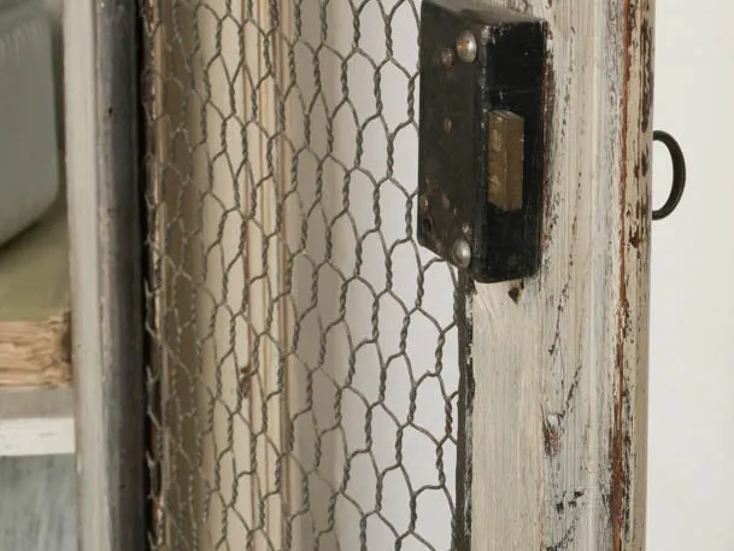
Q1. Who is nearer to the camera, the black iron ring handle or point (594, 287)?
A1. point (594, 287)

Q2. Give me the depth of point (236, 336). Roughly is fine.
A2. approx. 67 cm

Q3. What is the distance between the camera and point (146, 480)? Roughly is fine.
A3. approx. 68 cm

